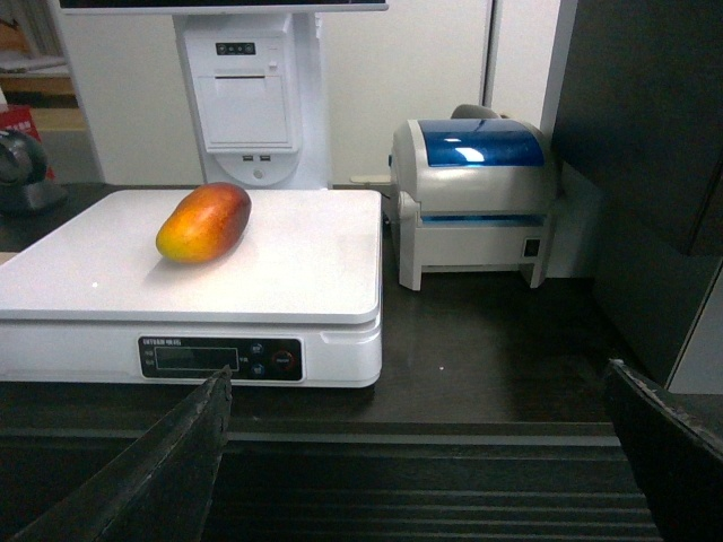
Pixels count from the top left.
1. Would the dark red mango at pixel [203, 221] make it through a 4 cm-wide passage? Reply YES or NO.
NO.
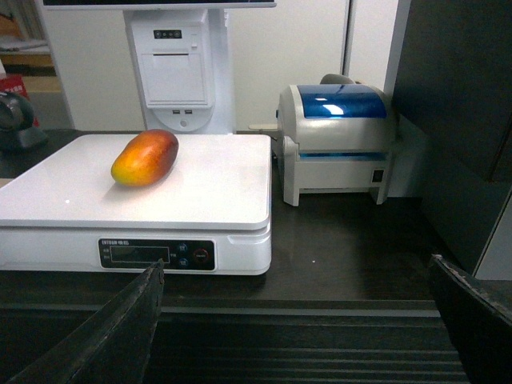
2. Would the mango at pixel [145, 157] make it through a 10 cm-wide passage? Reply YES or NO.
YES.
